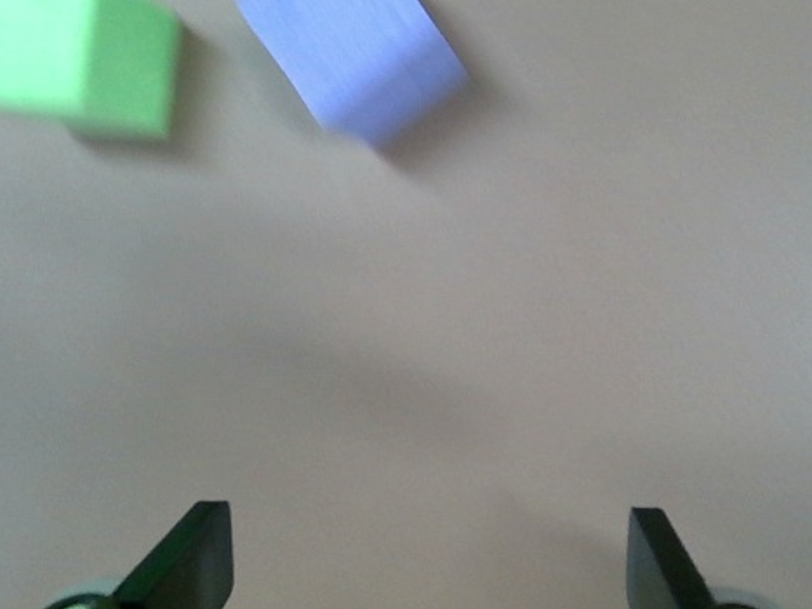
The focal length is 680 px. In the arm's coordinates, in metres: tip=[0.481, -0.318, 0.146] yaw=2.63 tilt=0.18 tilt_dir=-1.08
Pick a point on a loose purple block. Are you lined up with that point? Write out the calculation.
Loose purple block: at (352, 25)
Where the gripper would land: (500, 421)
Offset right in the picture ~ -0.048 m
Offset up in the picture ~ 0.163 m
Picture right, in the arm's axes = (cos(yaw), sin(yaw)) = (cos(2.63), sin(2.63)) = (-0.872, 0.490)
Picture up, in the arm's axes = (-sin(yaw), cos(yaw)) = (-0.490, -0.872)
Move = offset right * picture right + offset up * picture up = -0.048 * (-0.872, 0.490) + 0.163 * (-0.490, -0.872) = (-0.038, -0.166) m
Goal = tip + move = (0.481, -0.318) + (-0.038, -0.166) = (0.443, -0.484) m
Distance to move = sqrt((-0.038)**2 + (-0.166)**2) = 0.170 m
Lined up (within 0.02 m)? 0.170 >= 0.02, so no
